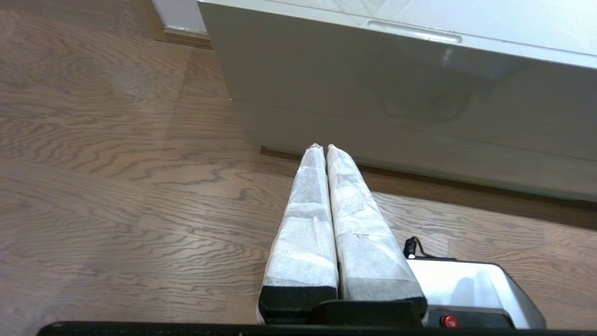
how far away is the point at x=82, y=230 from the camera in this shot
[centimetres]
Somewhere near 95.4 cm.
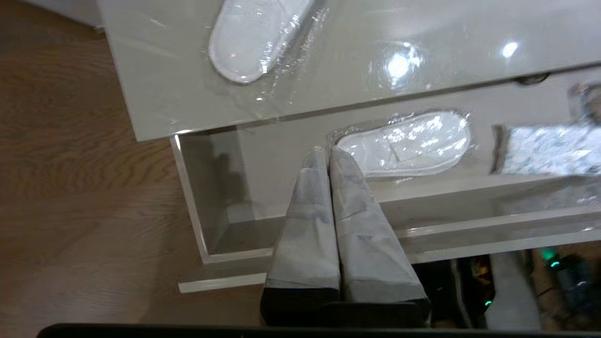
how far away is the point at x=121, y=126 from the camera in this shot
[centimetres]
Somewhere near 115.3 cm.
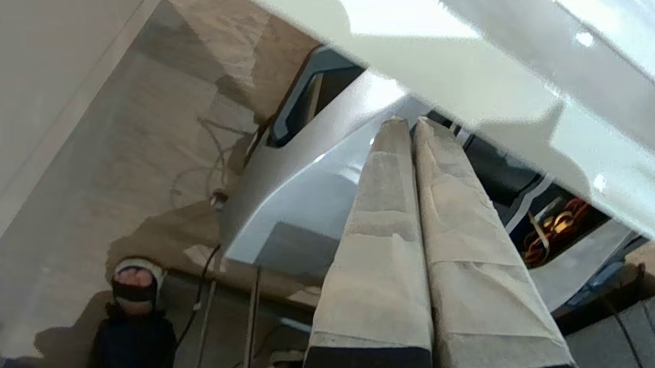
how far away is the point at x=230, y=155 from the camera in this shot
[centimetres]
Somewhere near 107.5 cm.
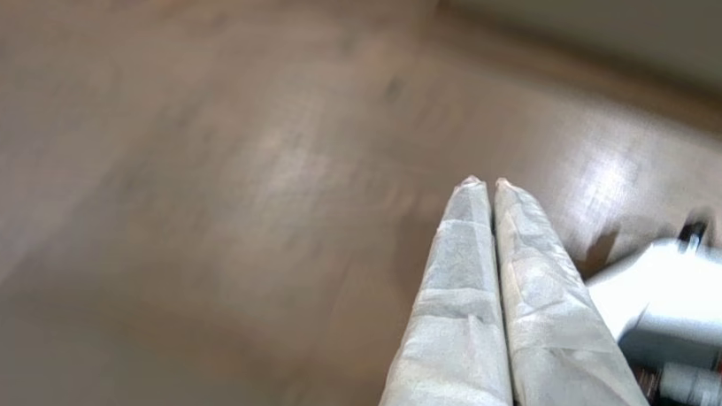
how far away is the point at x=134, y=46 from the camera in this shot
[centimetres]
Somewhere near 104.7 cm.
